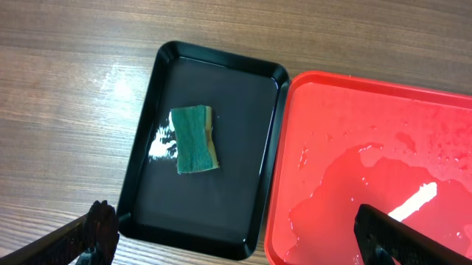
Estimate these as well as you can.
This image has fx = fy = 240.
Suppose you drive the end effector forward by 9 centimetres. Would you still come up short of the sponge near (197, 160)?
yes
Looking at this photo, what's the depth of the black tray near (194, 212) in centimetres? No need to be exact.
34 centimetres
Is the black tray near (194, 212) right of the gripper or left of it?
left
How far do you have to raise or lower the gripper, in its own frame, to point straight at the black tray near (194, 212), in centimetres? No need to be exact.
down by 18 centimetres
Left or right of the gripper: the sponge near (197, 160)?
left
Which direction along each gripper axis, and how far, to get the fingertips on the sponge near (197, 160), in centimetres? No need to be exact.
left by 5 centimetres, down by 10 centimetres and forward by 20 centimetres
